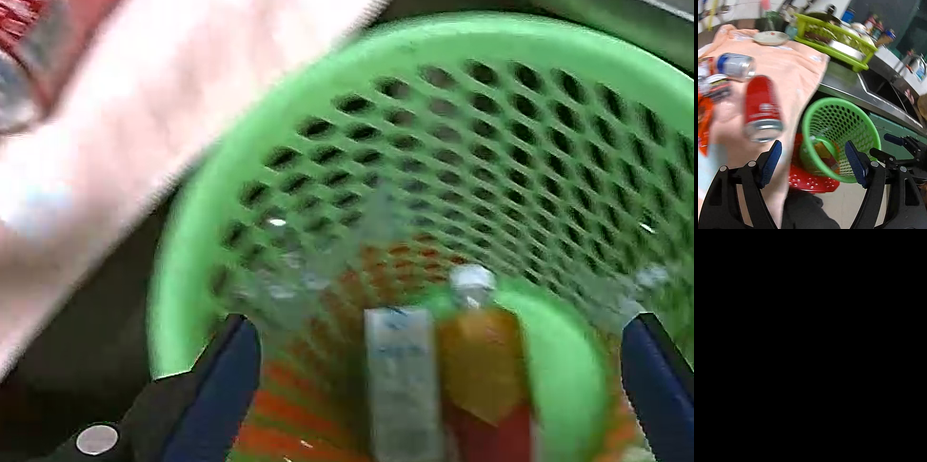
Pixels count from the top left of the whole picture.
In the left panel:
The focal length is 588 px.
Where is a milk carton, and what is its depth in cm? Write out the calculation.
Pixel: (406, 395)
Edges: (365, 394), (439, 388)
Apparent size = √((439 - 365)² + (394 - 388)²) = 74 px
Physical size ≈ 4.8 cm
Distance from the camera = focal length · physical size / apparent size = 588 · 4.8 / 74 = 38.1 cm
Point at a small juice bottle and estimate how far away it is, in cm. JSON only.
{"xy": [487, 380], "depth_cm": 35.4}
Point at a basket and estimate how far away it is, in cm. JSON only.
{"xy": [458, 28], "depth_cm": 28.7}
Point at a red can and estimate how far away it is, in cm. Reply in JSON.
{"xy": [35, 9], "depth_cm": 19.4}
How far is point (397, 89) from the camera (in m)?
0.304
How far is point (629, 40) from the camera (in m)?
0.277
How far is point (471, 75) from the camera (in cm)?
30.6
